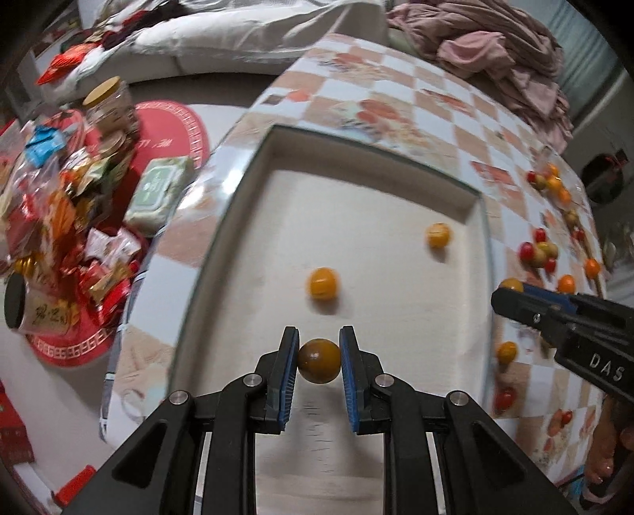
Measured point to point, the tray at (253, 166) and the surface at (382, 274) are 132 mm apart.
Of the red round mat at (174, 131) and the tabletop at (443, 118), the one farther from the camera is the red round mat.
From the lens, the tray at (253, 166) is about 175 mm away.
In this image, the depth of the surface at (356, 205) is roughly 205 mm.
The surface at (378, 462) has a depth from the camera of 137 mm.
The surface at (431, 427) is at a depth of 62 mm.
